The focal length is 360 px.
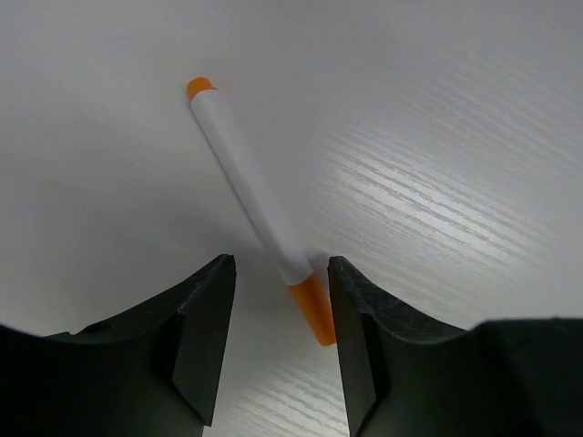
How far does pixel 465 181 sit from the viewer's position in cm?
15.4

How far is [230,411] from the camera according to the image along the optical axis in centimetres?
15.4

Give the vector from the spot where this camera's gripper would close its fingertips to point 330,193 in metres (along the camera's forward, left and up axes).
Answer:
(0.002, -0.021, 0.029)

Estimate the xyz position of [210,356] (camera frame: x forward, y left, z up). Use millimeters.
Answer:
(112, 26, -42)

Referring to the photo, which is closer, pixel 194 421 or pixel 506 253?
pixel 194 421

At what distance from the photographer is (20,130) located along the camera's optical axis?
0.473 ft

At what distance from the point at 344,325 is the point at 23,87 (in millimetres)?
156

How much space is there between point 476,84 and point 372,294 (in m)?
0.112

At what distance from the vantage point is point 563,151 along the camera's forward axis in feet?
0.510

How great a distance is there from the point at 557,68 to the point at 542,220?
0.066 meters

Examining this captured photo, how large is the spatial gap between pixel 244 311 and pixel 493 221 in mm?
115

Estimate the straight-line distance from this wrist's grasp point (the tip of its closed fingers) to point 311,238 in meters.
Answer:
0.017

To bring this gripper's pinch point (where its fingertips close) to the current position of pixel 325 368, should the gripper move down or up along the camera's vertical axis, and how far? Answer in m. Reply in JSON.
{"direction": "down", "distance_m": 0.047}

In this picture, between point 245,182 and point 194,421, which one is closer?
point 194,421

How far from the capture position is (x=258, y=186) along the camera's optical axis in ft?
0.486

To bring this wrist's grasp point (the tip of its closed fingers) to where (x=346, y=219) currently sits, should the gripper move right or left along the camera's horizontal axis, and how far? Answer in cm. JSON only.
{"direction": "right", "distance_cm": 2.8}

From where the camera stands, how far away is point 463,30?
151mm

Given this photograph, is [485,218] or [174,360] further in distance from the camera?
[485,218]

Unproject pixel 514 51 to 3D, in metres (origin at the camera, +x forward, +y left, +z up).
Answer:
(0.152, -0.095, 0.075)

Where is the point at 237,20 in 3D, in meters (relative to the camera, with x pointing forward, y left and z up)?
(0.146, 0.023, 0.084)

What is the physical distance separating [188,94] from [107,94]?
3.3 cm

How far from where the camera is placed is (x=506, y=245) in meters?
0.156

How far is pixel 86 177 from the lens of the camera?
0.146m

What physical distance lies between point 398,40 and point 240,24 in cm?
6.7

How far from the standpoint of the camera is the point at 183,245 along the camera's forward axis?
5.89 inches
